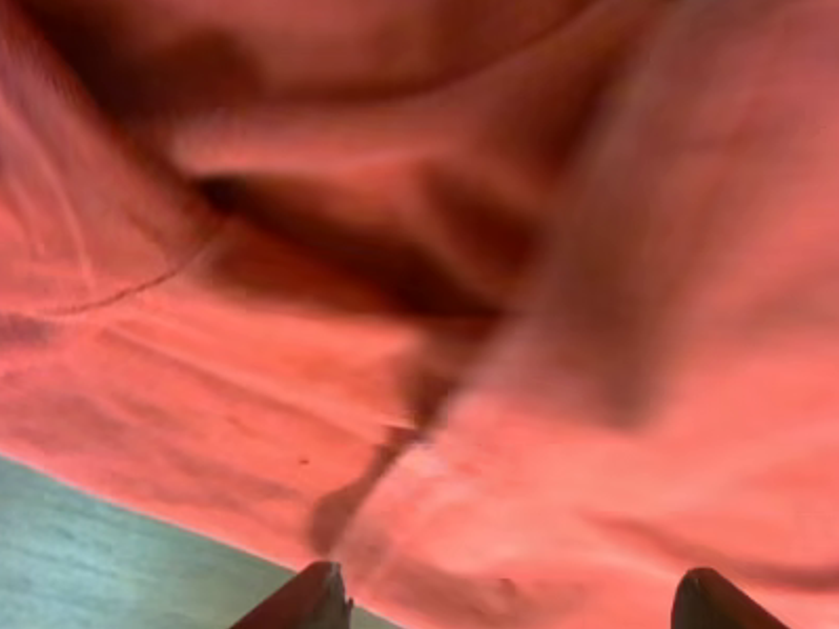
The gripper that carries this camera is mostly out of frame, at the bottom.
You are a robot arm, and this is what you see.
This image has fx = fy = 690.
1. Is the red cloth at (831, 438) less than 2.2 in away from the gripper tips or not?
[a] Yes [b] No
b
